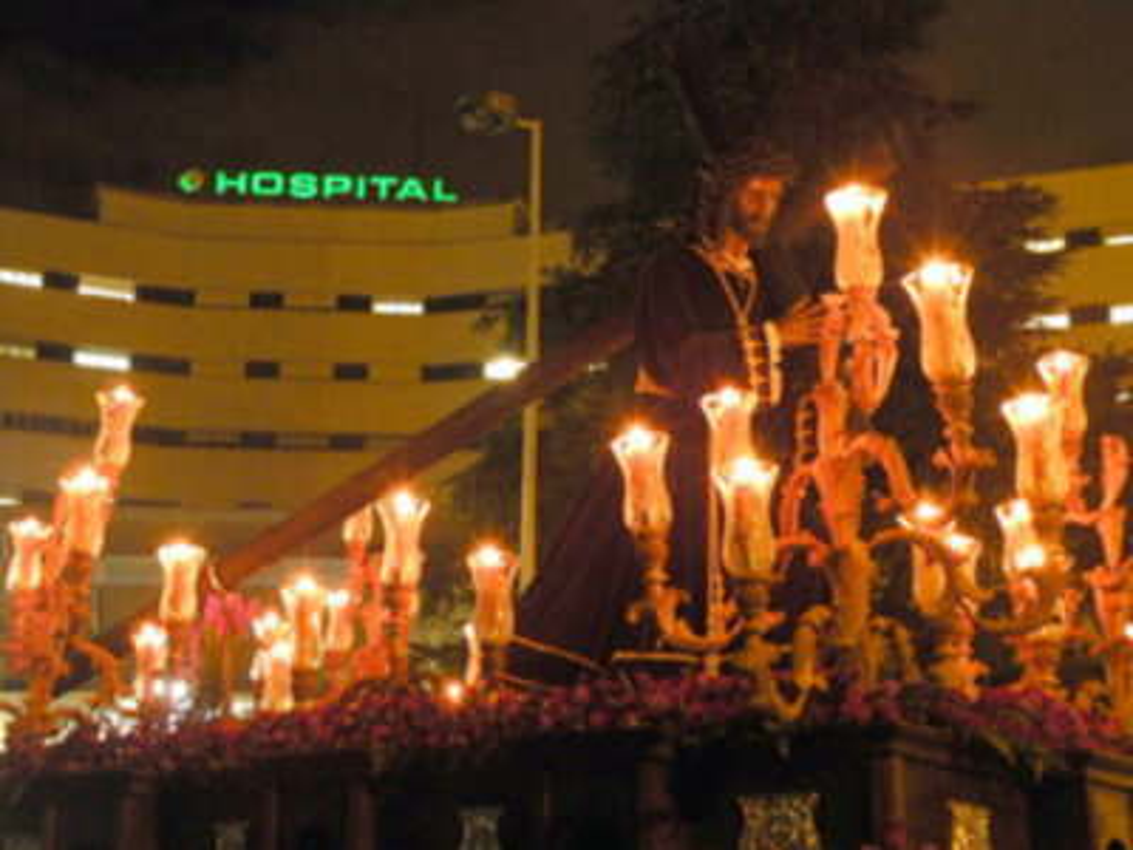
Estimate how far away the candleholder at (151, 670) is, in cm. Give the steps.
Edges: (146, 620), (150, 706)
Physical size ≈ 33.8 cm
Apparent size = √((150 - 146)² + (706 - 620)²) = 86 px
Focal length ≈ 1840 px
Distance = focal length × physical size / apparent size = 1840 × 33.8 / 86 = 723.2 cm
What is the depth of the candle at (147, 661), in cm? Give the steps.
Edges: (147, 620), (150, 700)
Physical size ≈ 31.1 cm
Apparent size = √((150 - 147)² + (700 - 620)²) = 80 px
Distance = focal length × physical size / apparent size = 1840 × 31.1 / 80 = 715.3 cm
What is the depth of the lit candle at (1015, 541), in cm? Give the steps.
Edges: (1009, 499), (1020, 570)
Physical size ≈ 23.8 cm
Apparent size = √((1020 - 1009)² + (570 - 499)²) = 72 px
Distance = focal length × physical size / apparent size = 1840 × 23.8 / 72 = 608.2 cm
